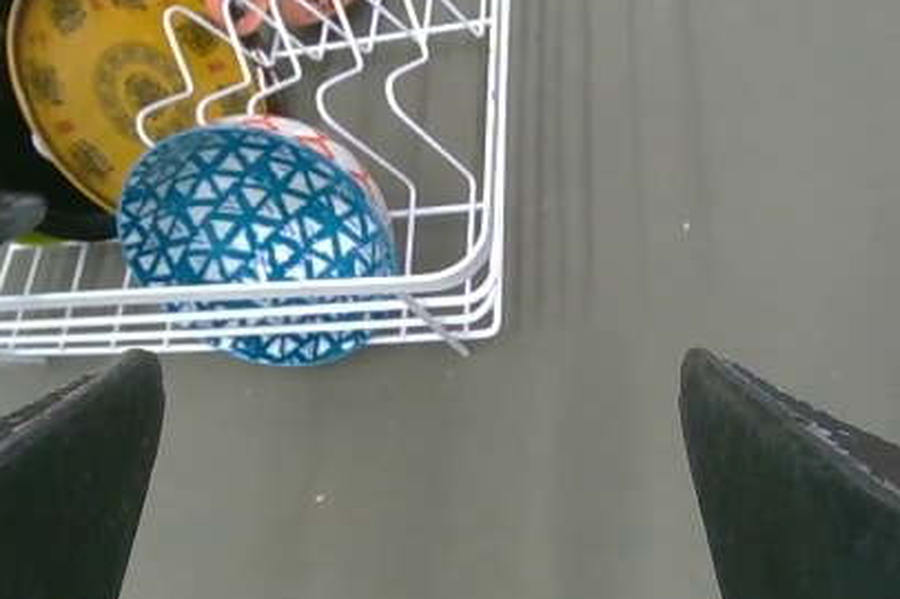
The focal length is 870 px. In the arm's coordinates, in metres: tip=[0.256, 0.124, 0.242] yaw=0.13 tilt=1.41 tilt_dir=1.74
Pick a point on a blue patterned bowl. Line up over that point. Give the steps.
Blue patterned bowl: pixel (227, 202)
Spot straight below the gripper: (584, 586)
Error right in the image ~ -0.131 m
Error up in the image ~ 0.150 m
Image right, in the arm's axes = (cos(yaw), sin(yaw)) = (cos(0.13), sin(0.13)) = (0.992, 0.130)
Image up, in the arm's axes = (-sin(yaw), cos(yaw)) = (-0.130, 0.992)
Move = error right * image right + error up * image up = -0.131 * (0.992, 0.130) + 0.150 * (-0.130, 0.992) = (-0.149, 0.132) m
Target = tip + move = (0.256, 0.124) + (-0.149, 0.132) = (0.107, 0.256) m
Length of the move = sqrt((-0.149)**2 + 0.132**2) = 0.199 m
Lined up already (within 0.02 m)? 0.199 >= 0.02, so no
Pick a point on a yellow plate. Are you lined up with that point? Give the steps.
Yellow plate: pixel (89, 47)
Spot straight below the gripper: (584, 586)
Error right in the image ~ -0.204 m
Error up in the image ~ 0.237 m
Image right, in the arm's axes = (cos(yaw), sin(yaw)) = (cos(0.13), sin(0.13)) = (0.992, 0.130)
Image up, in the arm's axes = (-sin(yaw), cos(yaw)) = (-0.130, 0.992)
Move = error right * image right + error up * image up = -0.204 * (0.992, 0.130) + 0.237 * (-0.130, 0.992) = (-0.233, 0.209) m
Target = tip + move = (0.256, 0.124) + (-0.233, 0.209) = (0.023, 0.333) m
Length of the move = sqrt((-0.233)**2 + 0.209**2) = 0.313 m
Lined up (within 0.02 m)? 0.313 >= 0.02, so no
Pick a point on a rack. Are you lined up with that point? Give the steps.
Rack: pixel (400, 76)
Spot straight below the gripper: (584, 586)
Error right in the image ~ -0.076 m
Error up in the image ~ 0.266 m
Image right, in the arm's axes = (cos(yaw), sin(yaw)) = (cos(0.13), sin(0.13)) = (0.992, 0.130)
Image up, in the arm's axes = (-sin(yaw), cos(yaw)) = (-0.130, 0.992)
Move = error right * image right + error up * image up = -0.076 * (0.992, 0.130) + 0.266 * (-0.130, 0.992) = (-0.110, 0.254) m
Target = tip + move = (0.256, 0.124) + (-0.110, 0.254) = (0.146, 0.378) m
Length of the move = sqrt((-0.110)**2 + 0.254**2) = 0.277 m
Lined up (within 0.02 m)? 0.277 >= 0.02, so no
